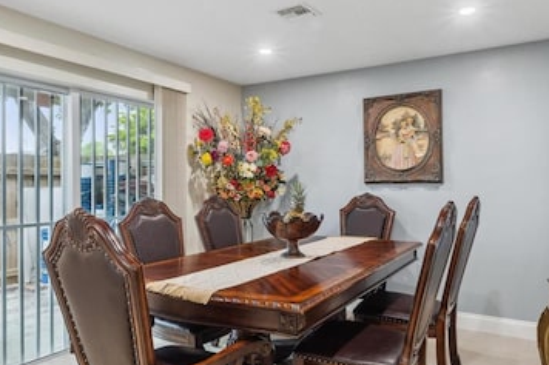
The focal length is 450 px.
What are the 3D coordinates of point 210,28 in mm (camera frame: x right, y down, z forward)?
(-464, -1124, 3234)

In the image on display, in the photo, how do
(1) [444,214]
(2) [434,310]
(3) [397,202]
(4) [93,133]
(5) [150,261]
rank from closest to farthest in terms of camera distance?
(1) [444,214], (2) [434,310], (5) [150,261], (4) [93,133], (3) [397,202]

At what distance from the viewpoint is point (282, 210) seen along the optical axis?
496cm

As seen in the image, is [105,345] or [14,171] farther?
[14,171]

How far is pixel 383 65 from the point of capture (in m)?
4.24

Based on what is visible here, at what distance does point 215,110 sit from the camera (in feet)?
15.3

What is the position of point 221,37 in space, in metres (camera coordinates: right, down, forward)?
(-0.41, -1.12, 3.44)

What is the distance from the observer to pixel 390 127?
165 inches

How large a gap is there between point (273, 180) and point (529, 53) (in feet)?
7.98

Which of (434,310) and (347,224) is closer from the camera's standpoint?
(434,310)

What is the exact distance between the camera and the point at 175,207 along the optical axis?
4.07 meters

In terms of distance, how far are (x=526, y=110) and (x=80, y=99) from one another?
11.6ft

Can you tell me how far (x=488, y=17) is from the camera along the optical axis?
3.03m

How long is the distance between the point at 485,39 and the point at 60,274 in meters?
3.40

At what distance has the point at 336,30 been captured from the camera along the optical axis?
327 cm

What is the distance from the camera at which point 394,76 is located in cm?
420

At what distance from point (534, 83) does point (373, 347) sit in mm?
2698

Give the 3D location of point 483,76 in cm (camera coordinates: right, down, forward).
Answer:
(178, -91, 377)

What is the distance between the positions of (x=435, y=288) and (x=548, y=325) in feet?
2.32

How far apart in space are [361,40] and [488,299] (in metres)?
2.40

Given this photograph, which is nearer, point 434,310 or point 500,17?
point 434,310

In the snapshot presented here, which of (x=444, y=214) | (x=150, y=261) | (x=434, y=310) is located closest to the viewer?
(x=444, y=214)

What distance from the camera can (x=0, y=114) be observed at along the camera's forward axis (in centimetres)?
297
